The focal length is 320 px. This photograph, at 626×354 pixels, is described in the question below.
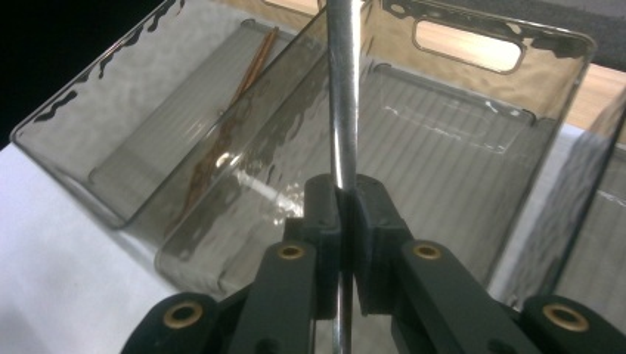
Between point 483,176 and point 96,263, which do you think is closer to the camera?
point 483,176

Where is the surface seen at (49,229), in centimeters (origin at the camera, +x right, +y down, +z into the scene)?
(-24.3, 4.8, 29.4)

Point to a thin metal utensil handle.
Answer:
(341, 95)

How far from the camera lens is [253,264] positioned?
245 mm

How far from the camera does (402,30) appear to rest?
27.8 cm

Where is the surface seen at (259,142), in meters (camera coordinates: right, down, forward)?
(-0.040, -0.026, 0.243)

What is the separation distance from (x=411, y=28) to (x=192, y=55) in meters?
0.23

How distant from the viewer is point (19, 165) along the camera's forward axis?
33.6cm

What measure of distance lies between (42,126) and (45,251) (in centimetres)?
11.2

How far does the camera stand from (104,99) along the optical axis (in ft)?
0.97

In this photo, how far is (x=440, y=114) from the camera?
0.919 feet

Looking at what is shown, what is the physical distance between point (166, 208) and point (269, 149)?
0.282 ft

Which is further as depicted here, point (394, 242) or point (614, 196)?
point (614, 196)

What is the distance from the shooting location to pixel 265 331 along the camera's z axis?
48mm

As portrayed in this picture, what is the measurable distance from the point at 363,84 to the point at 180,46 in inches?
7.68

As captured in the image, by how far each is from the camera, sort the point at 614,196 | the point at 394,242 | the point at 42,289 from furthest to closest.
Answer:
the point at 42,289, the point at 614,196, the point at 394,242

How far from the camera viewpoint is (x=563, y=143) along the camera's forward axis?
25.2 centimetres

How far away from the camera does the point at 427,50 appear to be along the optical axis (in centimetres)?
27.9
